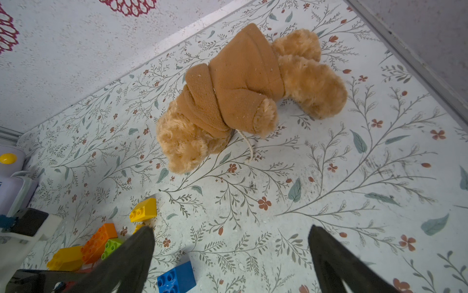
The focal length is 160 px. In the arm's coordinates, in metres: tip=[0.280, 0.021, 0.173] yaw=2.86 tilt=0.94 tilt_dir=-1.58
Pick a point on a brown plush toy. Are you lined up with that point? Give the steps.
Brown plush toy: at (233, 90)
Spot straight below the gripper: (272, 229)
Gap right in the picture ≈ -0.021 m
Gap up in the picture ≈ 0.151 m
Picture right, in the arm's axes = (cos(yaw), sin(yaw)) = (cos(2.86), sin(2.86)) = (-0.961, 0.278)
Picture up, in the arm's axes = (-sin(yaw), cos(yaw)) = (-0.278, -0.961)
Move = gap right · picture right + gap up · picture up = -0.021 · (-0.961, 0.278) + 0.151 · (-0.278, -0.961) = (-0.022, -0.151) m
Target = tip + move = (0.280, 0.021) + (-0.022, -0.151) = (0.258, -0.130) m
Distance to move = √((-0.022)² + (-0.151)²) = 0.153 m
Lined up (within 0.02 m)? 0.153 ≥ 0.02, so no
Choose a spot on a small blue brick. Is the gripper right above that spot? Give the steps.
Small blue brick: at (176, 281)
Spot straight below the gripper: (272, 229)
Gap right in the picture ≈ -0.128 m
Gap up in the picture ≈ -0.061 m
Picture right, in the arm's axes = (cos(yaw), sin(yaw)) = (cos(2.86), sin(2.86)) = (-0.961, 0.278)
Picture up, in the arm's axes = (-sin(yaw), cos(yaw)) = (-0.278, -0.961)
Move = gap right · picture right + gap up · picture up = -0.128 · (-0.961, 0.278) + (-0.061) · (-0.278, -0.961) = (0.140, 0.023) m
Target = tip + move = (0.280, 0.021) + (0.140, 0.023) = (0.420, 0.044) m
Distance to move = √(0.140² + 0.023²) = 0.142 m
Lined up (within 0.02 m)? 0.142 ≥ 0.02, so no
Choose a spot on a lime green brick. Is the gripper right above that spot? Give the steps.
Lime green brick: at (114, 241)
Spot straight below the gripper: (272, 229)
Gap right in the picture ≈ -0.285 m
Gap up in the picture ≈ -0.024 m
Picture right, in the arm's axes = (cos(yaw), sin(yaw)) = (cos(2.86), sin(2.86)) = (-0.961, 0.278)
Picture up, in the arm's axes = (-sin(yaw), cos(yaw)) = (-0.278, -0.961)
Move = gap right · picture right + gap up · picture up = -0.285 · (-0.961, 0.278) + (-0.024) · (-0.278, -0.961) = (0.281, -0.056) m
Target = tip + move = (0.280, 0.021) + (0.281, -0.056) = (0.561, -0.035) m
Distance to move = √(0.281² + (-0.056)²) = 0.287 m
Lined up (within 0.02 m)? 0.287 ≥ 0.02, so no
